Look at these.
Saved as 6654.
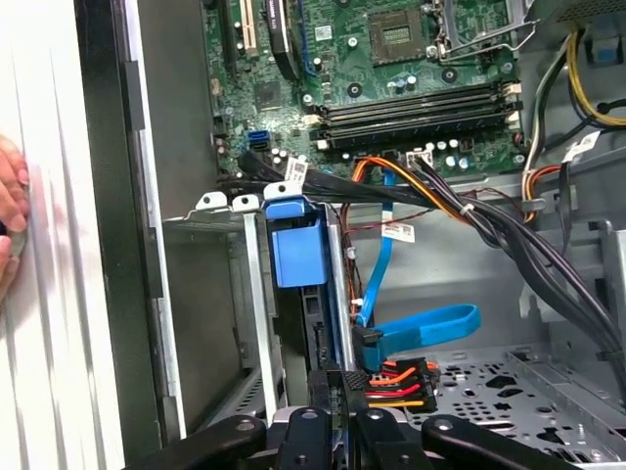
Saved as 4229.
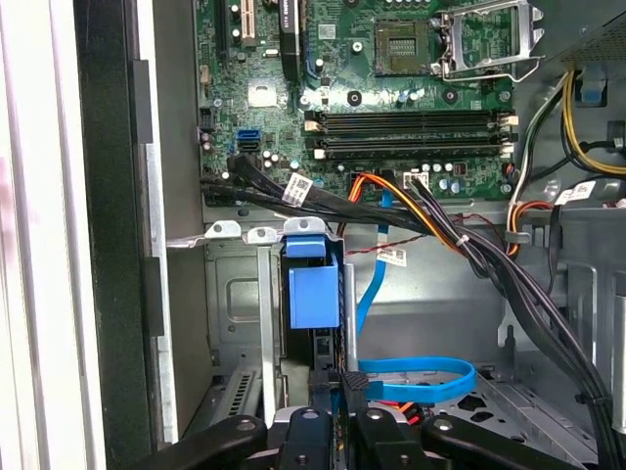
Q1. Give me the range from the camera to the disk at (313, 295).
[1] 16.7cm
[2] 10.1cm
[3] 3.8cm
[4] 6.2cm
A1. 1

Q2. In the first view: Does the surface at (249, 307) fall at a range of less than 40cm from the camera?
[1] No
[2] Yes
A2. 2

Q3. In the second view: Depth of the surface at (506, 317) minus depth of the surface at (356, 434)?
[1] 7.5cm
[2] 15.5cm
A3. 2

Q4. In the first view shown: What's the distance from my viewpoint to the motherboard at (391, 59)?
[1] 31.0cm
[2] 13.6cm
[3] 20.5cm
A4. 1

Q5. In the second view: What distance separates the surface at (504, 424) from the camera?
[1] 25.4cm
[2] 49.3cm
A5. 1

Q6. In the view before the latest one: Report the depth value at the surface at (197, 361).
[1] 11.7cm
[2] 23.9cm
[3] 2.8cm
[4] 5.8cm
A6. 2

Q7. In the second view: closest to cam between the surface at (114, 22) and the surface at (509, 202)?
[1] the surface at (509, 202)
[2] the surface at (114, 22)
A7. 2

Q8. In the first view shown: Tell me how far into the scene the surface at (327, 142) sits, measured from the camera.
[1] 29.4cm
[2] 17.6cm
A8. 1

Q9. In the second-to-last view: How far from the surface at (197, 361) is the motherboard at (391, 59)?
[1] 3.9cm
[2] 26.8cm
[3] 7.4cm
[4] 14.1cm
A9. 2

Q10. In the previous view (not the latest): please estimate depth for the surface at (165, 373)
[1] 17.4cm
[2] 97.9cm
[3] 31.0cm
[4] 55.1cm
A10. 1

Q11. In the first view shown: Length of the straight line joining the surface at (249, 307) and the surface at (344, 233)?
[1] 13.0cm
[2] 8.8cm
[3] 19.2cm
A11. 1

